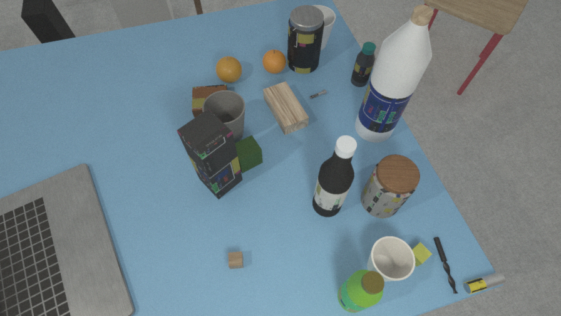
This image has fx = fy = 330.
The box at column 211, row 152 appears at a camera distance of 55 cm.
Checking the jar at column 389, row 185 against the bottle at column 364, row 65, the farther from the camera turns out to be the bottle.
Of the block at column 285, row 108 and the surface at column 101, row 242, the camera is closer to the surface at column 101, row 242.
